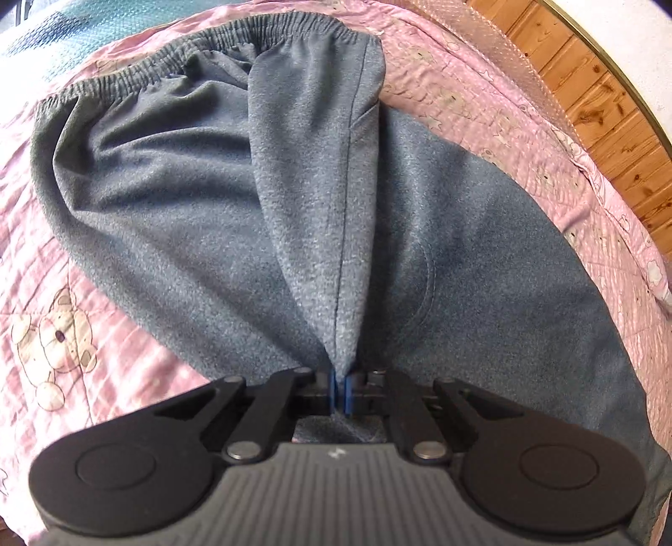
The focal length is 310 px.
Operator: The pink bed quilt located at (84, 303) — depth? (Unit: centimeters) Return JSON.
Robot: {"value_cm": 12.2}
Operator: What's the length of the vector from the pink bed quilt located at (84, 303) to the grey fleece trousers located at (189, 219)? (Unit: centimeters) Return JSON.
Robot: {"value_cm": 7.3}
Operator: does the spot at pixel (182, 112) exceed 12 centimeters in distance from the camera
Return JSON.
Robot: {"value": true}
Operator: Tell me how far it is between the spot at pixel (335, 73) and the spot at pixel (315, 529). (Unit: centimeters) Return JSON.
Robot: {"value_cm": 23.8}
Operator: How far does the camera sit from the spot at pixel (206, 203)? (Unit: centimeters) Return JSON.
Robot: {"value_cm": 15.8}
Operator: How far off is the spot at pixel (168, 366) from the spot at pixel (182, 112)? (Unit: centimeters) Return JSON.
Robot: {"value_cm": 15.8}
Operator: The spot at pixel (335, 73) is how far from the camera? (Unit: centimeters) Return JSON.
Robot: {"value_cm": 18.4}
Operator: Which lies at the greater depth: the spot at pixel (168, 366) or the grey fleece trousers located at (189, 219)? Return JSON.
Robot: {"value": "grey fleece trousers located at (189, 219)"}
